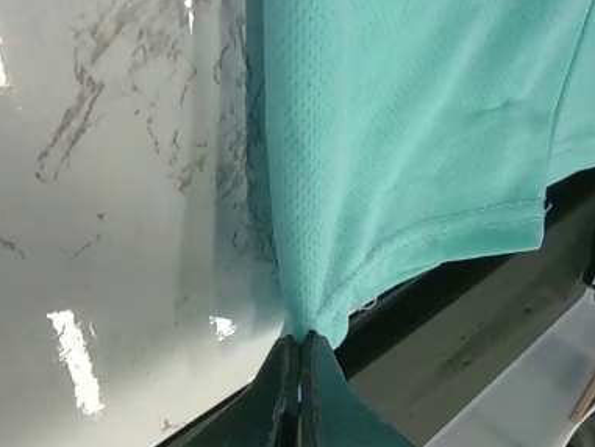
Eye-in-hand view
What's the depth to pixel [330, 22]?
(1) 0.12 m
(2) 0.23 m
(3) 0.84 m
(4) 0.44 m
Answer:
(1) 0.12 m
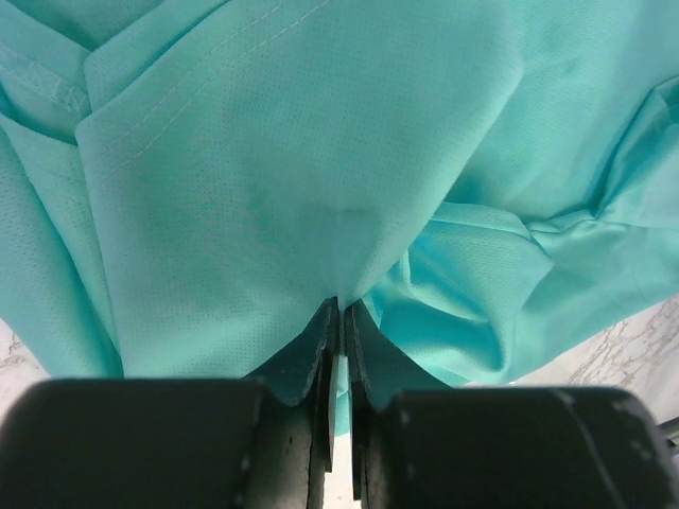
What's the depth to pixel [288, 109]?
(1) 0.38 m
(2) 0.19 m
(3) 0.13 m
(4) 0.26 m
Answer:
(3) 0.13 m
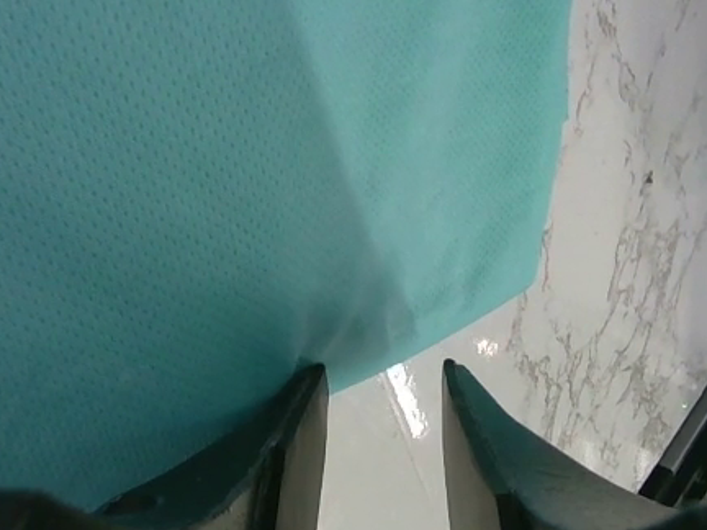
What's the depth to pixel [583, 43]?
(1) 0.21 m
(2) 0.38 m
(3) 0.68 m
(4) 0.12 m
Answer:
(1) 0.21 m
